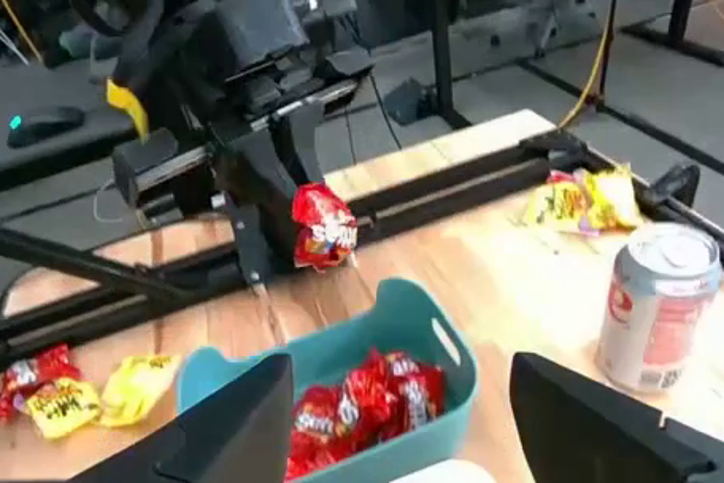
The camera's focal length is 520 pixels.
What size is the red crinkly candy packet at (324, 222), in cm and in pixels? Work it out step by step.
True span ~ 5.8 cm
Edges: (324, 185), (324, 267)
Span in the image = 267 - 185 = 82 px
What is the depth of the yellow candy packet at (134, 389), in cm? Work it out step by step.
True span ~ 7.9 cm
Edges: (107, 425), (160, 356)
Span in the image = sqrt((160 - 107)**2 + (425 - 356)**2) = 87 px
Depth = focal length * true span / span in the image = 520 * 7.9 / 87 = 47.2 cm
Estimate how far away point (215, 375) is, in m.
0.42
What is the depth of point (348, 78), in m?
0.35
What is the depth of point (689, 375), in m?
0.41
